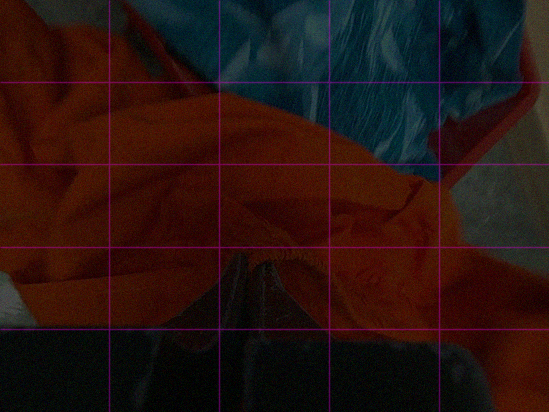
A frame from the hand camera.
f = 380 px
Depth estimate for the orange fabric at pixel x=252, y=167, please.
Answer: 18.5 cm
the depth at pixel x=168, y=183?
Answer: 19.1 cm
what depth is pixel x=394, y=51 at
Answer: 22.0 cm
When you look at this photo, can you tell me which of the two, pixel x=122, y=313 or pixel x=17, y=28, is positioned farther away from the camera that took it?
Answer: Pixel x=17, y=28
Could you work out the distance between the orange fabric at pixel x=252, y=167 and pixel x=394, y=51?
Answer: 11.1 cm
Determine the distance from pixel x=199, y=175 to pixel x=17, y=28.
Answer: 13.9 cm
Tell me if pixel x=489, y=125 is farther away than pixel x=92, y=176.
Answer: Yes
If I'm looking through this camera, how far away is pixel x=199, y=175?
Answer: 18.7 cm
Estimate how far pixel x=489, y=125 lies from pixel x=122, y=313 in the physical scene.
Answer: 33.3 cm
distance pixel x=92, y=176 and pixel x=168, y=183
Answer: 3.5 cm
